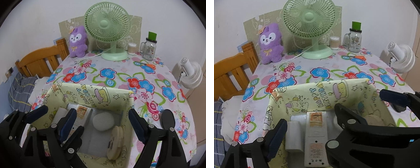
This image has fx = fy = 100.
[request] Does the purple plush near (270, 43) or the white charger block near (294, 136) sit farther from the camera?
[reply] The purple plush
[request] How far away from the viewer does the yellow cartoon-print box near (325, 93) sit? A rough figure will do.
[reply] About 19 centimeters
[request] How far does the camera sit from the green fan near (310, 16)? A rough figure will do.
[reply] About 29 centimeters
[request] Estimate depth: the orange label near (316, 118). A rough figure will do.
[reply] About 19 centimeters
[request] Pixel (275, 69) is how far from the camera? A rough figure will do.
[reply] About 41 centimeters
[request] Compared with pixel (378, 97), is pixel (296, 14) farther from the camera?
[reply] Yep
[request] I'd like to know which is nearer the camera: pixel (323, 22) or pixel (396, 100).
[reply] Pixel (396, 100)
